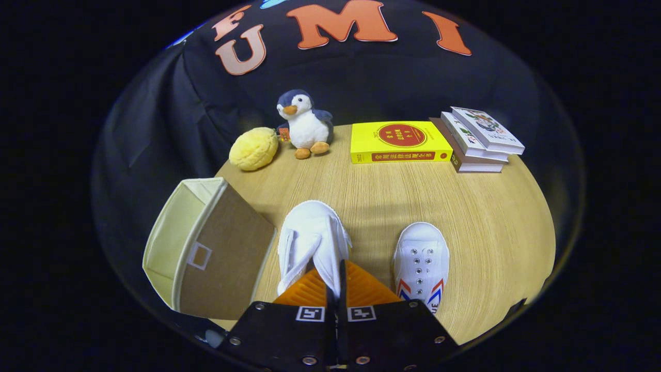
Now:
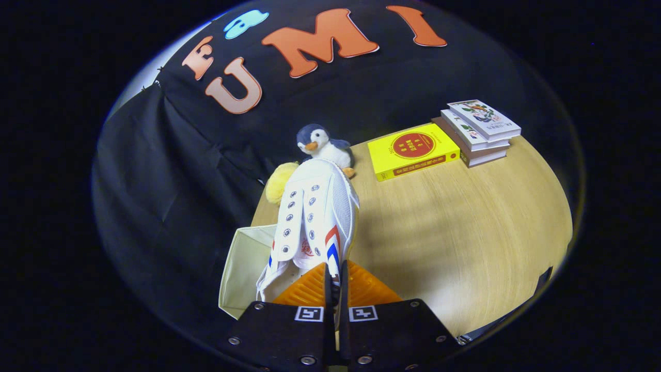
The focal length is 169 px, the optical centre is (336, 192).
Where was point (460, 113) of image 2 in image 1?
[463, 118]
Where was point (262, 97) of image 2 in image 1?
[263, 62]
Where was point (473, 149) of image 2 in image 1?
[468, 153]
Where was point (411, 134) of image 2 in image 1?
[402, 125]
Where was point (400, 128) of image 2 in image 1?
[393, 118]
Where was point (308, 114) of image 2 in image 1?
[302, 86]
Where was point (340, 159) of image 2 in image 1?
[316, 130]
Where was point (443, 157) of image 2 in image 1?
[432, 153]
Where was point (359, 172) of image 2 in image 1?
[334, 150]
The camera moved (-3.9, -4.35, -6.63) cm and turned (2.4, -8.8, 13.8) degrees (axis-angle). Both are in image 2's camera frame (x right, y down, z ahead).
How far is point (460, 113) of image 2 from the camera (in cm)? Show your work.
Match in image 1: (463, 118)
Lens distortion: too large to triangulate
Estimated depth ≈ 37.2 cm
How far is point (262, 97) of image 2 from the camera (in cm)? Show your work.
Match in image 1: (263, 62)
Lens distortion: too large to triangulate
Estimated depth ≈ 57.0 cm
